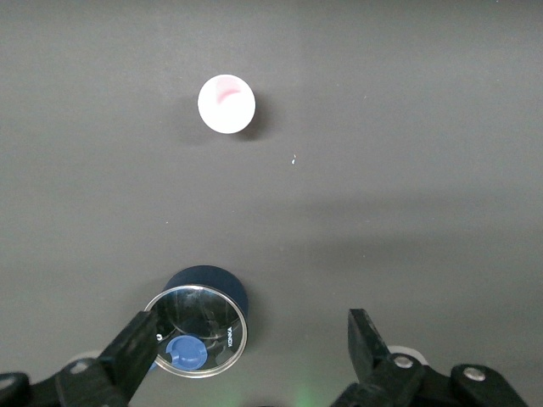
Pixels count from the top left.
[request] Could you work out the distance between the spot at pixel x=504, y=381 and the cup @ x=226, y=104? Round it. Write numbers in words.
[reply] forty-five centimetres
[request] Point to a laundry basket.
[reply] not in view
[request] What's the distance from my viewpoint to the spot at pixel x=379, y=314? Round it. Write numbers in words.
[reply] sixty-one centimetres
